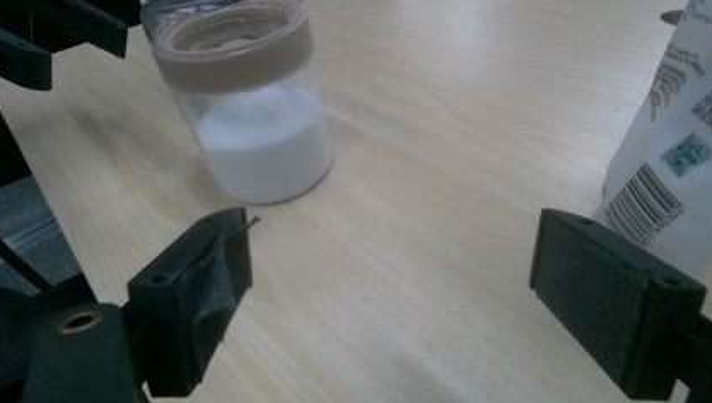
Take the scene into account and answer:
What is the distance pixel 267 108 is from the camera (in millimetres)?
184

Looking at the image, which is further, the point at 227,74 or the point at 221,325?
the point at 227,74

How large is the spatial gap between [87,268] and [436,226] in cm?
19.4

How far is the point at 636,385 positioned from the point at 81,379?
3.54 inches

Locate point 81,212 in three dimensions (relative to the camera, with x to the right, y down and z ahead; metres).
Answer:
(-0.180, 0.007, 0.241)

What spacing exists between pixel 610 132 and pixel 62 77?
1.714 feet

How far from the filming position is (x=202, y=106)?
0.178 m

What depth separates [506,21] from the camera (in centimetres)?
38.1

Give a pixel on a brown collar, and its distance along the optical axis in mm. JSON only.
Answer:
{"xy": [233, 48], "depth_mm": 161}

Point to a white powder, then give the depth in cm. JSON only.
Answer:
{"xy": [267, 142], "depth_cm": 19.6}

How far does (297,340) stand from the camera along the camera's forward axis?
162 millimetres

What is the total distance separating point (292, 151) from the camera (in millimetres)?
207

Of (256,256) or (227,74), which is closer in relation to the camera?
(227,74)

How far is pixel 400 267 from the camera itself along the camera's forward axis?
18.4 cm

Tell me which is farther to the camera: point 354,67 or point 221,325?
point 354,67

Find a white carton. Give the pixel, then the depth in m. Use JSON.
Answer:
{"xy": [676, 151], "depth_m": 0.139}

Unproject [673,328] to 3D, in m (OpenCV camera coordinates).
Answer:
(0.055, 0.022, 0.064)

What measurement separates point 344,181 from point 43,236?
118.0cm

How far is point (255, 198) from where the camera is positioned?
0.221m

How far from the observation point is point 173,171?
0.262 m
